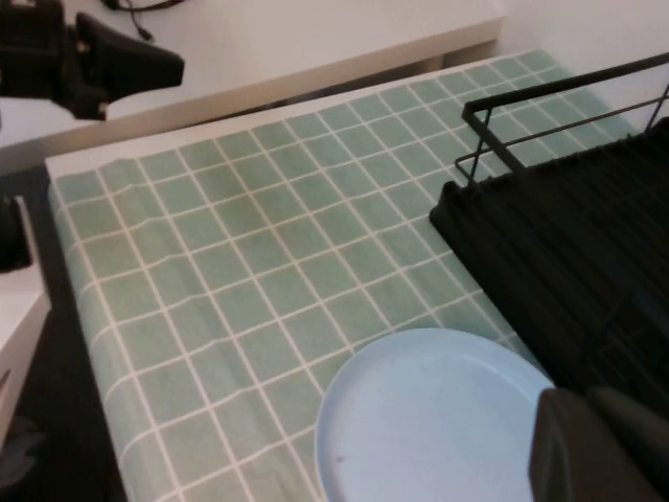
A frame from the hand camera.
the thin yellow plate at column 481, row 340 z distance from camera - Not in view.
